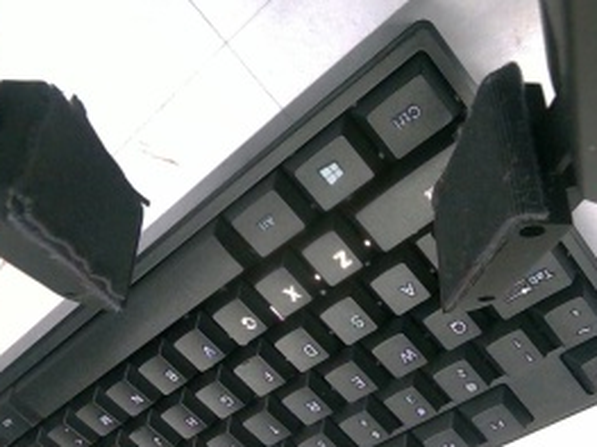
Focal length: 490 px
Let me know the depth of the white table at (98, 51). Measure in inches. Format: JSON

{"result_in": 5.6}

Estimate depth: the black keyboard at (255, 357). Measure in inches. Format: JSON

{"result_in": 6.2}

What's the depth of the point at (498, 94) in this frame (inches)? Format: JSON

{"result_in": 3.0}

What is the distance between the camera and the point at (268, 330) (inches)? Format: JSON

{"result_in": 6.2}

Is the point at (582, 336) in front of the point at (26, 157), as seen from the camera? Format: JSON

{"result": false}

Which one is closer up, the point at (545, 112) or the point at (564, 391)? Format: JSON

{"result": "point at (545, 112)"}

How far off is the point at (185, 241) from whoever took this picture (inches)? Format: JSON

{"result_in": 5.9}

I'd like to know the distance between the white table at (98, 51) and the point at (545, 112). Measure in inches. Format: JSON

{"result_in": 4.8}

